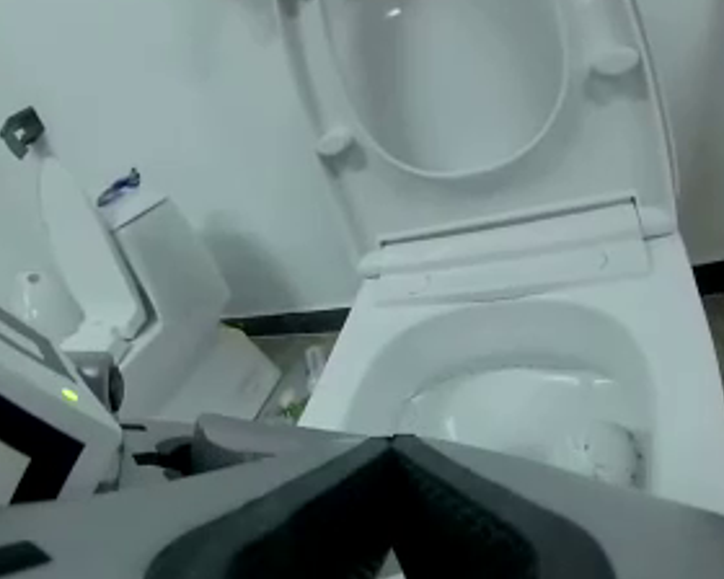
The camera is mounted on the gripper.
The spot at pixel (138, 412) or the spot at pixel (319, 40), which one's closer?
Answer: spot at pixel (319, 40)
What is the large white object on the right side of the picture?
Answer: A toilet
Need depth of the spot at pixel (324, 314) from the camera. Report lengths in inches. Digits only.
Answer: 47.1
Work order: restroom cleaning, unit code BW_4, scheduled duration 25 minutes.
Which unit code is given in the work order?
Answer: BW_4
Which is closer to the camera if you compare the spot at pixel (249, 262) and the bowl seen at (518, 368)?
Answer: bowl seen at (518, 368)
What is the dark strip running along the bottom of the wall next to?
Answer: The dark strip is next to the floor, at the base of the pale wall.
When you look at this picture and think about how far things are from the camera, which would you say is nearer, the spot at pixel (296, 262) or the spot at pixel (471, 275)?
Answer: spot at pixel (471, 275)
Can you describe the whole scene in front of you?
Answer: You are looking down into a bathroom-like space with white toilet fixtures against a pale wall. The larger one on the right has its seat raised and its bowl open, and a smaller white fixture stands to the left. Grey and black gripper parts fill the bottom of the view.
